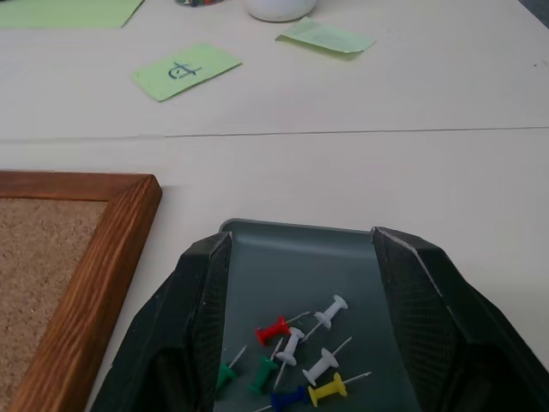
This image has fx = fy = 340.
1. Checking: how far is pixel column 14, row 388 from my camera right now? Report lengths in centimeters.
approx. 12.2 cm
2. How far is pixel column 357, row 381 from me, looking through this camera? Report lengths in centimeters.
approx. 12.8 cm
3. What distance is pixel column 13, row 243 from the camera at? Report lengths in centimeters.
approx. 16.3 cm
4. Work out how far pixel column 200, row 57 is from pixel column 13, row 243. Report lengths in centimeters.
approx. 20.9 cm
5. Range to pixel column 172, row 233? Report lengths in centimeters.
approx. 17.7 cm
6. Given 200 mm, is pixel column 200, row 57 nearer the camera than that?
no
